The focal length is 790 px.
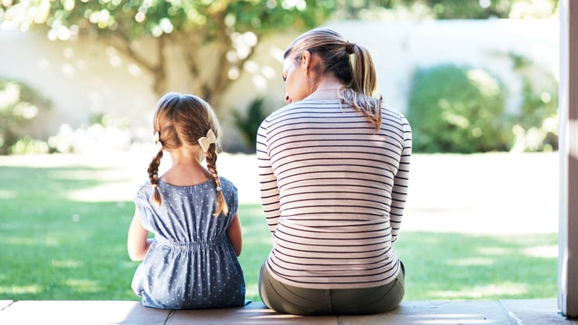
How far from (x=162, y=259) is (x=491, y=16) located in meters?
19.9

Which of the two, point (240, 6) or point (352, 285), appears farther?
point (240, 6)

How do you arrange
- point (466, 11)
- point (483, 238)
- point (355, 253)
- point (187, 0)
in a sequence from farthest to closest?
point (466, 11) > point (187, 0) > point (483, 238) > point (355, 253)

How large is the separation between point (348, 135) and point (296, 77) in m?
0.35

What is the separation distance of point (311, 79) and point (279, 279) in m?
0.70

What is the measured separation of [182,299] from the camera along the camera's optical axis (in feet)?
9.32

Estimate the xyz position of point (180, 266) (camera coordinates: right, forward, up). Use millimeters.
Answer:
(-392, 2850, -376)

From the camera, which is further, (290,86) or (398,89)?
(398,89)

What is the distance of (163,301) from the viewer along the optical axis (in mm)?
2865

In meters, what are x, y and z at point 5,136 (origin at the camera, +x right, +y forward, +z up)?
(-4.33, 12.07, 0.40)

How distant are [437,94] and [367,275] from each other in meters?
9.99

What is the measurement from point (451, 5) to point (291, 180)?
19.3 metres

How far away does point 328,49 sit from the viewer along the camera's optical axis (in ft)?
8.95

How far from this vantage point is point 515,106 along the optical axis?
12.4 metres

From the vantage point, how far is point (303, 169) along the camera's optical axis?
255 cm

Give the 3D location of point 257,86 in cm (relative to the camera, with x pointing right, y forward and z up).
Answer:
(-53, 1322, 128)

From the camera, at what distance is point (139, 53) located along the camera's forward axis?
13141 mm

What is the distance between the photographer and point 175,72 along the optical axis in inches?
526

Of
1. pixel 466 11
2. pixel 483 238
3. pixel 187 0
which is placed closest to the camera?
pixel 483 238

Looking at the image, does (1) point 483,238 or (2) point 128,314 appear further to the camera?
(1) point 483,238

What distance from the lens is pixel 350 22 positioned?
1311 cm

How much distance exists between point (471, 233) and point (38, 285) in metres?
3.29

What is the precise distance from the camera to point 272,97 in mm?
13180
